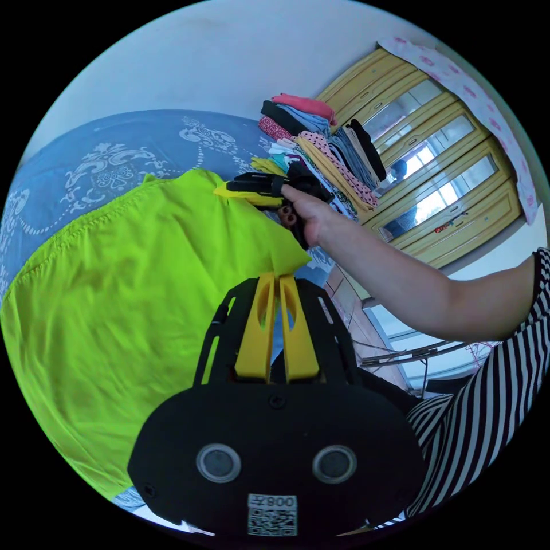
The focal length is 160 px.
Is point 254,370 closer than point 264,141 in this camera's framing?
Yes

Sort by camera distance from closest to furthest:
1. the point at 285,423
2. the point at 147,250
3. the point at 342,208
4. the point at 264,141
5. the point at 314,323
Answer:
the point at 285,423, the point at 314,323, the point at 147,250, the point at 342,208, the point at 264,141

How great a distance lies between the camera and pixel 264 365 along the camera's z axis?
64 millimetres

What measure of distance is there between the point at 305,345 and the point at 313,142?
47.7 cm

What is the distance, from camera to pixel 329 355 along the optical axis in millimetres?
67

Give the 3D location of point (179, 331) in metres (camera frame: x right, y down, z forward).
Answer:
(-0.132, 0.070, 0.186)

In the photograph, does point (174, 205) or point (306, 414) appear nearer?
point (306, 414)

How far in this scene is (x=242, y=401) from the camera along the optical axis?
0.046 meters

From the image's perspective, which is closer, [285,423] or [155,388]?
[285,423]

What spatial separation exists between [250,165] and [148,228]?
414 mm

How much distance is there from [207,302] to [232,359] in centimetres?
17.0

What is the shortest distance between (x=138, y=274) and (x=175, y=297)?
0.209ft

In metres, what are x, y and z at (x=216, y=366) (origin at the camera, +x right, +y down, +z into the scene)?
(-0.027, 0.038, 0.061)

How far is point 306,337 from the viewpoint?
7.5cm

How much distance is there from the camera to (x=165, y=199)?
212mm

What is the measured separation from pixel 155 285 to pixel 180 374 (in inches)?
4.91

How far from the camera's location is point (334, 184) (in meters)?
0.369

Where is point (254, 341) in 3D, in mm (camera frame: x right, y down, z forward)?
(-11, 30, 74)

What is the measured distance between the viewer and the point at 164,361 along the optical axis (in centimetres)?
16.1

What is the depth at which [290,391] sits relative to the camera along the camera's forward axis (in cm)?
5.0

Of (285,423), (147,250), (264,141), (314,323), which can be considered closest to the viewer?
(285,423)

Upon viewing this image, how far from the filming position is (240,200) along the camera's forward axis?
24.8cm

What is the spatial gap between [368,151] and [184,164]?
835 mm
